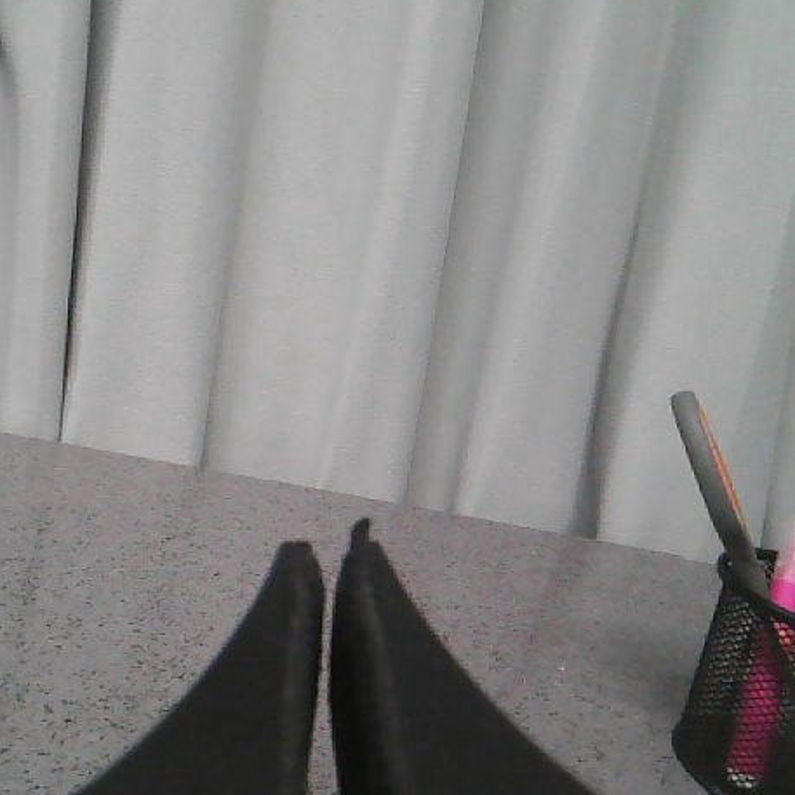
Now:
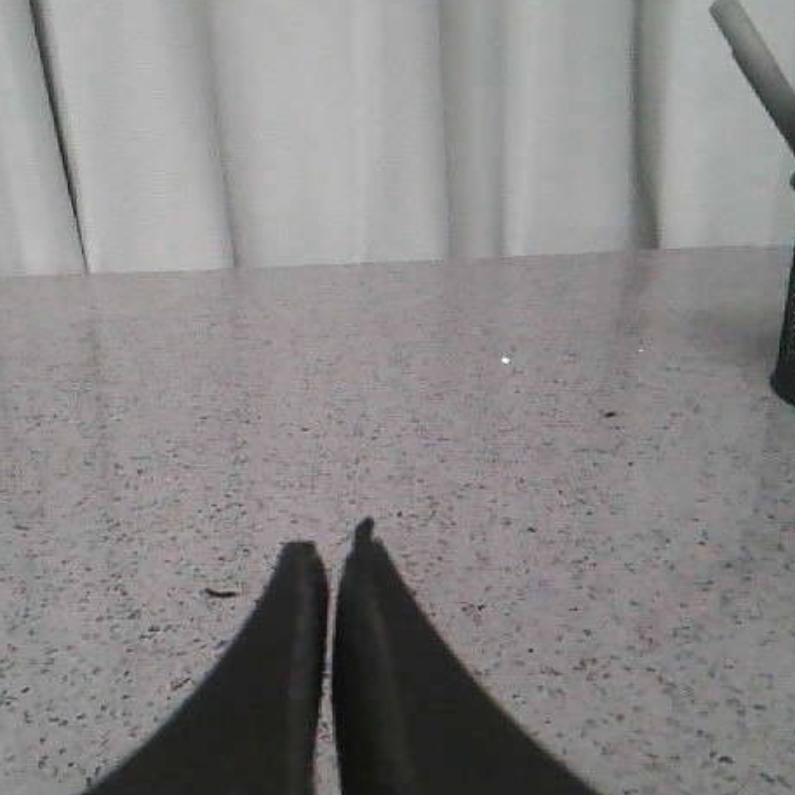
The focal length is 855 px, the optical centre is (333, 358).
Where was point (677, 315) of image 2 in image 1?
[601, 630]
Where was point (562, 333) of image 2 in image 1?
[493, 627]
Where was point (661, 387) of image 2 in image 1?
[573, 720]
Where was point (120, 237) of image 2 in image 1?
[101, 417]
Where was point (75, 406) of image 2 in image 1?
[17, 615]
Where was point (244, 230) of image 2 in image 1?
[218, 431]
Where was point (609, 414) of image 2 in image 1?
hidden
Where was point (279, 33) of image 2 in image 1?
[294, 272]
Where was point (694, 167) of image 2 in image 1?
[640, 474]
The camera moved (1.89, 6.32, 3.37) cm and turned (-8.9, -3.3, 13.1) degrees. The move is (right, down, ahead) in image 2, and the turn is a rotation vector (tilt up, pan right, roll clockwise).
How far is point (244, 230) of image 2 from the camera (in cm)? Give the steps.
Match in image 1: (218, 431)
Lens distortion: small
With the camera's turn undone = (218, 431) rotated by (8.9, 3.3, -13.1) degrees = (272, 317)
Shift in y = 317 - 230 = 87 px
Pixels from centre = 317 - 358 = -41 px
Depth = (focal length × move down - pixels from centre × move ahead) / shift = (855 × 6.32 - (-41) × 3.37) / 87 = (5403.6 - (-138.17)) / 87 = 5541.77 / 87 = 63.7 cm
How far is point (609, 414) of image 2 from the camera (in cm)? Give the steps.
Match in image 1: hidden, so can't triangulate
Estimated depth ≈ 37.8 cm
